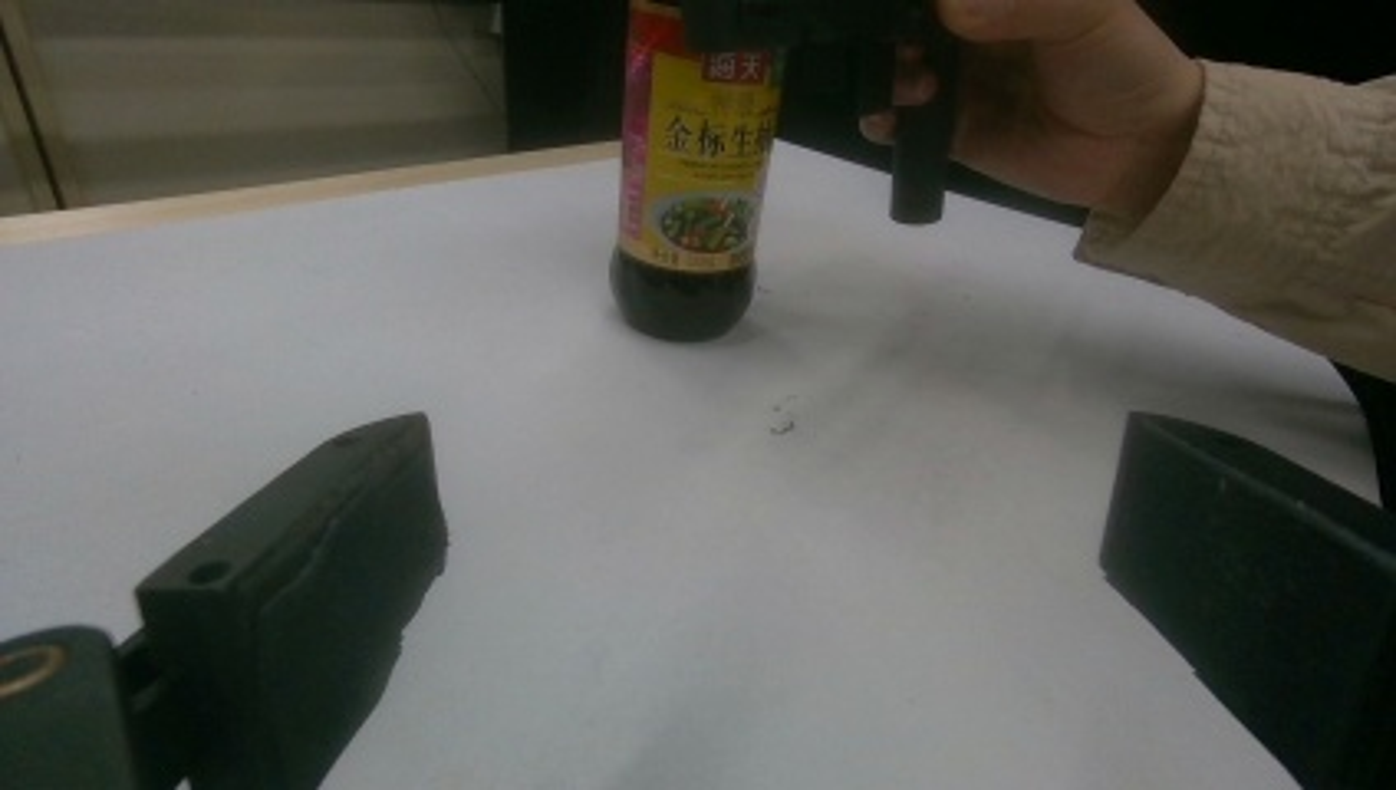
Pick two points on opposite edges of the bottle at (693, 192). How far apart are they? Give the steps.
Physical span: about 11.2 cm
Edge pixels: (683, 341), (704, 55)
Apparent span = sqrt((704 - 683)^2 + (341 - 55)^2) = 287 px
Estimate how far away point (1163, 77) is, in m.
0.259
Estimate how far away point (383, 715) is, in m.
0.154
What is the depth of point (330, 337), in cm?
28.5
